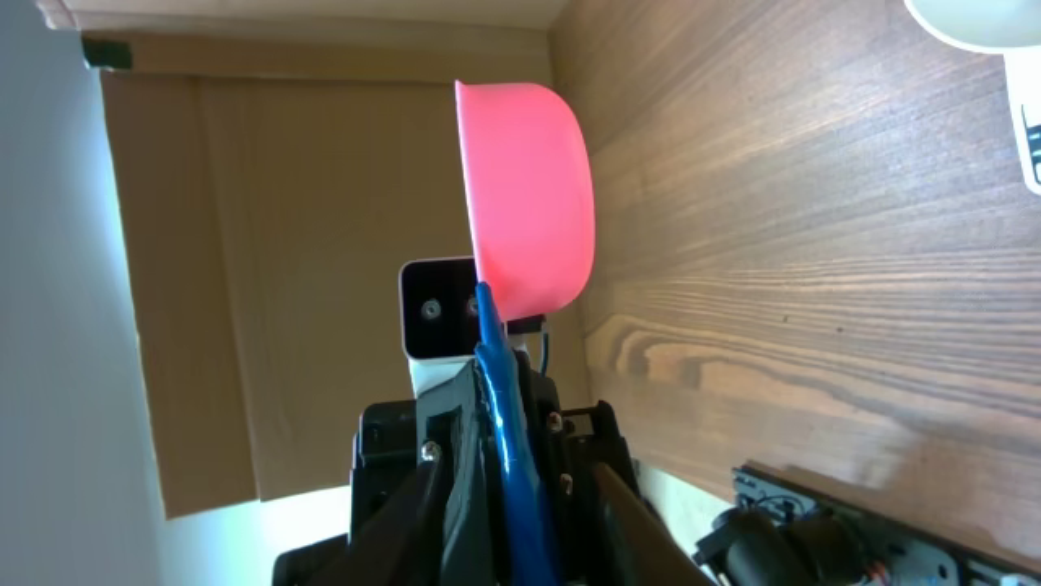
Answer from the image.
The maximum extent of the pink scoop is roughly 0.062 meters.
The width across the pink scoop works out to 0.032 meters.
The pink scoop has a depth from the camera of 0.132 meters.
